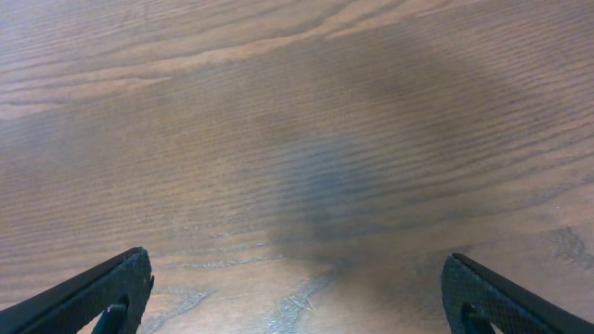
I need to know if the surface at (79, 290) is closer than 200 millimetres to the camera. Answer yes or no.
Yes

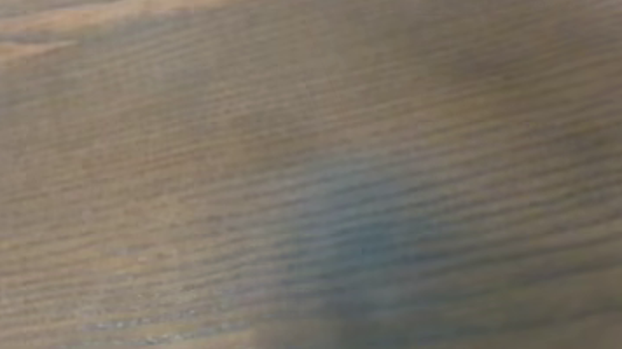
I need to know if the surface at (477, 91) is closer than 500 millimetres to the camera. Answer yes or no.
Yes

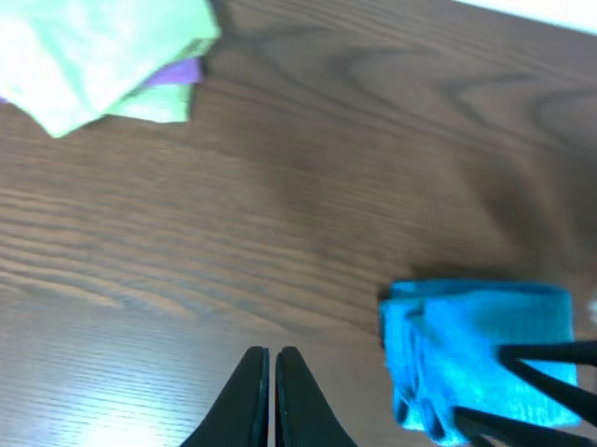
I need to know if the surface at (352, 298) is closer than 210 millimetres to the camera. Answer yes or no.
No

